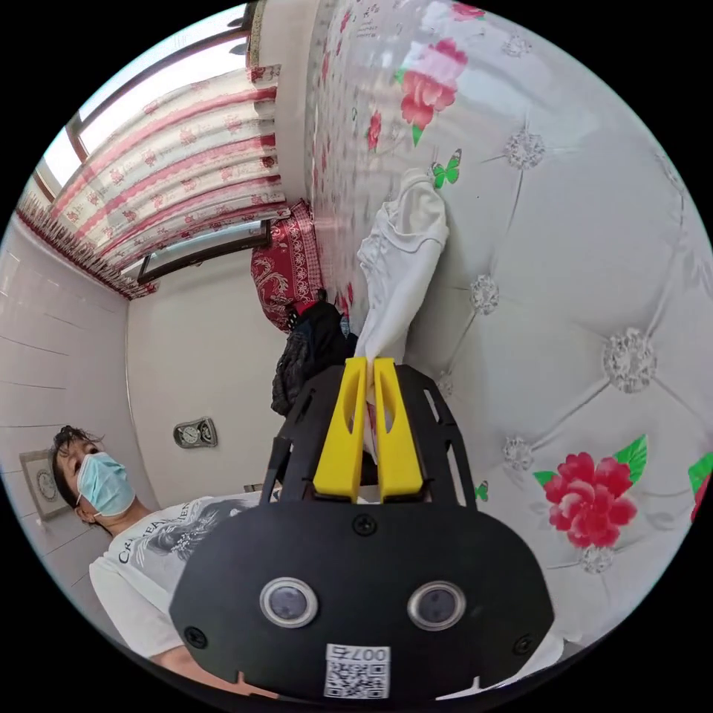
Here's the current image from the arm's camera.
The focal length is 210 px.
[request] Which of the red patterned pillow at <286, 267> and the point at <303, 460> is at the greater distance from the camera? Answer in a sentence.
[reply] Between the red patterned pillow at <286, 267> and the point at <303, 460>, the one lying at greater depth is the red patterned pillow at <286, 267>.
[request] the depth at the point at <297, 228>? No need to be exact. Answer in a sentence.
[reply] The point at <297, 228> lies at roughly 5 ft from the camera.
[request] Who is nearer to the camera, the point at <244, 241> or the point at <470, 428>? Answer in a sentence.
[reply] Of the point at <244, 241> and the point at <470, 428>, the camera is closer to the point at <470, 428>.
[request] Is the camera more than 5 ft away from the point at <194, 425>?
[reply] yes
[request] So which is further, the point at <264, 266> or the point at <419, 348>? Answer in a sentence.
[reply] Of the point at <264, 266> and the point at <419, 348>, the more remote from the camera is the point at <264, 266>.
